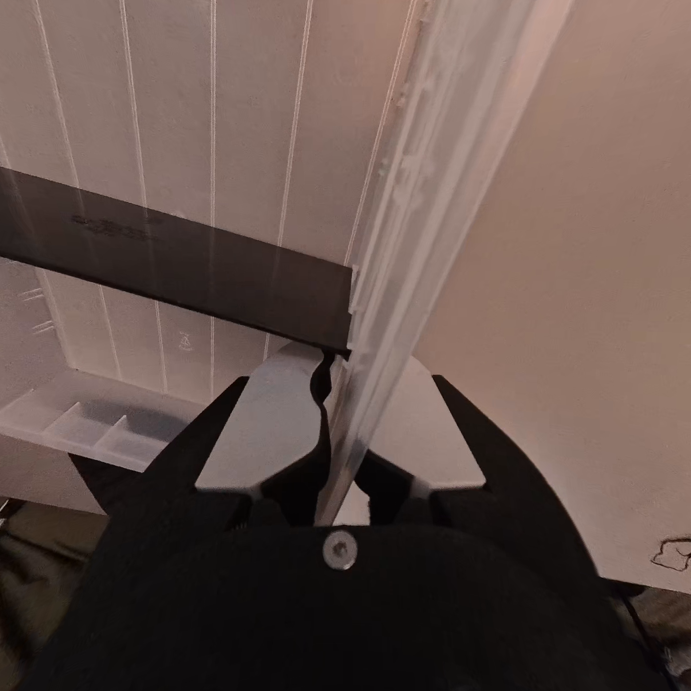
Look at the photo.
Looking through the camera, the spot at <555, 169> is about 12 centimetres away.
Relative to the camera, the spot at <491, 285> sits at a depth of 15 centimetres.
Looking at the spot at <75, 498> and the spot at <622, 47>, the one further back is the spot at <75, 498>.
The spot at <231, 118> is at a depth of 12 centimetres.
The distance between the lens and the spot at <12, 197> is 12 centimetres.
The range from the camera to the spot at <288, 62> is 11 centimetres.
